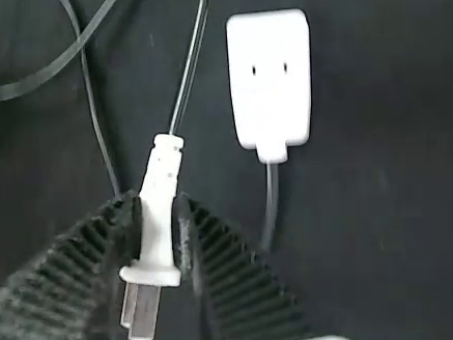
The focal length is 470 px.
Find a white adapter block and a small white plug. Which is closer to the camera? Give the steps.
White adapter block: pixel (269, 41), depth ≈ 17.8 cm
Small white plug: pixel (153, 272), depth ≈ 12.0 cm
Comparison: 12.0 < 17.8
Answer: small white plug
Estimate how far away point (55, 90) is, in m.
0.207
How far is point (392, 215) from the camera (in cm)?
21.1
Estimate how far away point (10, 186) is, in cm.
22.0
